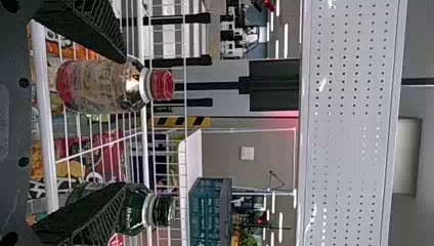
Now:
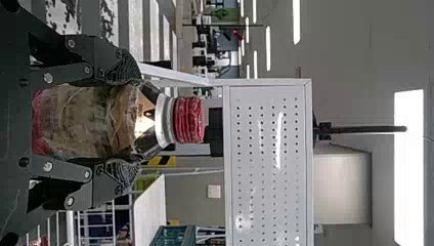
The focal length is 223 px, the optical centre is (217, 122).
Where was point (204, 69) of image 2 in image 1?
[231, 44]
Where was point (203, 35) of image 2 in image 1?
[231, 8]
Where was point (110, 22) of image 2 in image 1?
out of view
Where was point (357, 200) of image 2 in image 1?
[400, 168]
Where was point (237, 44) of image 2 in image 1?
[266, 19]
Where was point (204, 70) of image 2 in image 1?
[231, 45]
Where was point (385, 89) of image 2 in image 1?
out of view
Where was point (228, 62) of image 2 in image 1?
[256, 37]
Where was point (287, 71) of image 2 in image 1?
hidden
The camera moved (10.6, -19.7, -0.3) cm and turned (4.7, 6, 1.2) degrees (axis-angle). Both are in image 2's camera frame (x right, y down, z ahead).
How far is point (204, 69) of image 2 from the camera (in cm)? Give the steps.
In image 1: (231, 44)
Lens distortion: small
Corrected for the turn = (231, 44) rotated by (-4.7, -6, -1.2) degrees = (206, 64)
Disparity in y = 64 − 69 = -5 px, too small to triangulate
Depth ≈ 851.5 cm
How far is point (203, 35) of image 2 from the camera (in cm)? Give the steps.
In image 1: (231, 8)
Lens distortion: small
Corrected for the turn = (231, 8) rotated by (-4.7, -6, -1.2) degrees = (205, 30)
Disparity in y = 30 − 35 = -5 px, too small to triangulate
Depth ≈ 842.8 cm
